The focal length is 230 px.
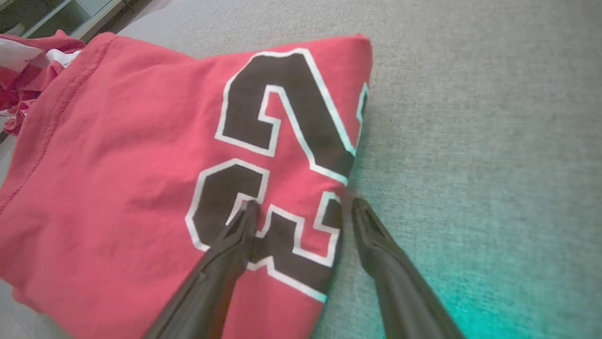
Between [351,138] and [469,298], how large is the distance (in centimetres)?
6.6

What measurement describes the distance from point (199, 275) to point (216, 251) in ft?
0.035

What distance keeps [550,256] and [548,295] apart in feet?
0.039

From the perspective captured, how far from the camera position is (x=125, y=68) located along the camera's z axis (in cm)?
13.3

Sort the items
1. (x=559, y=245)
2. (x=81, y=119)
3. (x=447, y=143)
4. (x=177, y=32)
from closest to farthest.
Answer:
1. (x=559, y=245)
2. (x=447, y=143)
3. (x=81, y=119)
4. (x=177, y=32)

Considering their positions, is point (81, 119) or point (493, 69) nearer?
point (493, 69)

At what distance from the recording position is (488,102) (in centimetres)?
9.4

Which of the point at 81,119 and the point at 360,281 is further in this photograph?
the point at 81,119

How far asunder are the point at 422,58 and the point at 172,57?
14.2 centimetres

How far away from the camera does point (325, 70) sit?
86 millimetres

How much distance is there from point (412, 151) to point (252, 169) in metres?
0.068

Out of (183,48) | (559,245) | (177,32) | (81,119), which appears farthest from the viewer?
(177,32)

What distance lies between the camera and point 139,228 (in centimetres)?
10.5

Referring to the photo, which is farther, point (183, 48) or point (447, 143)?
point (183, 48)

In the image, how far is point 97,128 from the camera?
0.405 feet

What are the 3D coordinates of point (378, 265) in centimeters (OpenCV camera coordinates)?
(2.5, 2.5, 7.5)

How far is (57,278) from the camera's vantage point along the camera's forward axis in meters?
0.106

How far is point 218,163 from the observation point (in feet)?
0.328

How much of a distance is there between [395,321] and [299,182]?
5.4 cm

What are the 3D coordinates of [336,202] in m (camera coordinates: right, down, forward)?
(0.013, 0.005, 0.087)

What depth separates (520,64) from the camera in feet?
0.316

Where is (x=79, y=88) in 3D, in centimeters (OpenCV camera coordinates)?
(-14.2, -6.3, 14.1)

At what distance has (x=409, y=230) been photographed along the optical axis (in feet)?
0.284
